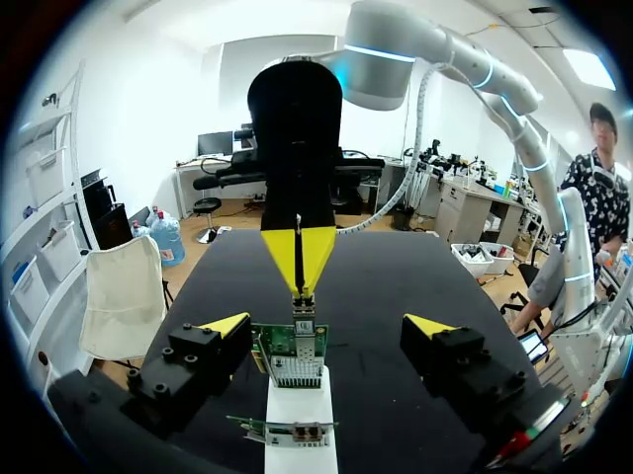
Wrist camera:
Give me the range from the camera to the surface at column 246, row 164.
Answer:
15.1 centimetres.
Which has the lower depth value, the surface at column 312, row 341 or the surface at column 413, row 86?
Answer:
The surface at column 312, row 341.
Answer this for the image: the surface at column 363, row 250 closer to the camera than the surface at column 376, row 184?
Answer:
Yes.
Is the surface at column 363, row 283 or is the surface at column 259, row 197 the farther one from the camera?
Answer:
The surface at column 259, row 197.
